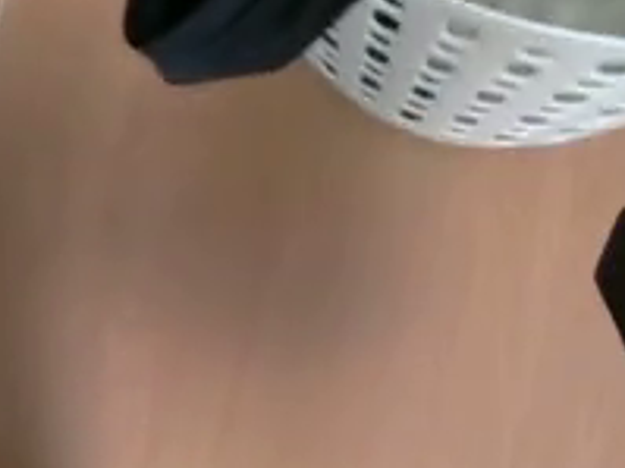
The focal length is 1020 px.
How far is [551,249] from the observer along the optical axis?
0.75 m

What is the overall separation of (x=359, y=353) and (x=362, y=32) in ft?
0.91

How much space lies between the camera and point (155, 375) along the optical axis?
2.373ft

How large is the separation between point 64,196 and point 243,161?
0.440ft

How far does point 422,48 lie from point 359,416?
1.031 ft

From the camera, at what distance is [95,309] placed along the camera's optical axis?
72.8cm

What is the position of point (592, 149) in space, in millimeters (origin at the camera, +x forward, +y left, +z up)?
(762, -195, 59)

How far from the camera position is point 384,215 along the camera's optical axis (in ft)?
2.46

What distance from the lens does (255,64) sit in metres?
0.45

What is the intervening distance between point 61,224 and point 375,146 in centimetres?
23.6

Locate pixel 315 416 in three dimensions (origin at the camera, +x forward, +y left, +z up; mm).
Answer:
(726, -1, -130)

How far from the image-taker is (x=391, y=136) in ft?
2.48

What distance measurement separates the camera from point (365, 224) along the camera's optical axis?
74.8 cm

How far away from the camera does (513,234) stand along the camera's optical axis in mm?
752

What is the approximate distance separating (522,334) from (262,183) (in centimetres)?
21.3

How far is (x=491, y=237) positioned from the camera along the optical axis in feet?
2.46

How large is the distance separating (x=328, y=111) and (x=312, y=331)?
161 mm

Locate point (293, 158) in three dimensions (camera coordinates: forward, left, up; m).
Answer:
(0.752, 0.016, 0.054)
